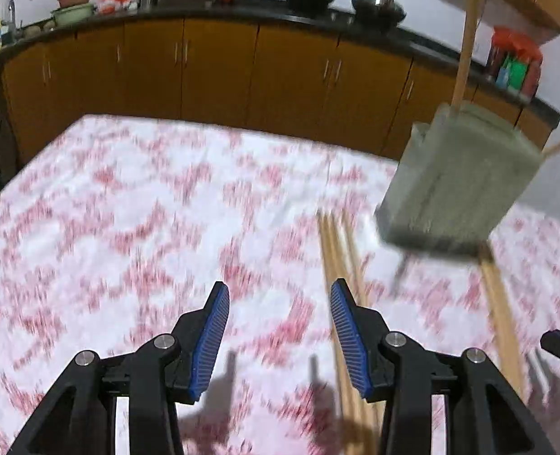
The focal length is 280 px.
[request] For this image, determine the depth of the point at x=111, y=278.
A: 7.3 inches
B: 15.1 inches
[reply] A
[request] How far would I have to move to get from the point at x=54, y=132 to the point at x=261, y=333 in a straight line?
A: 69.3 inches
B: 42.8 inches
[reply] A
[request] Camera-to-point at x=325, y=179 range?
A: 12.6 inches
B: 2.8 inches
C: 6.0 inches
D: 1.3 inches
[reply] A
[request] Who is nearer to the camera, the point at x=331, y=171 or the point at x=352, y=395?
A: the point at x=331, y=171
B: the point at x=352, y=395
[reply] B
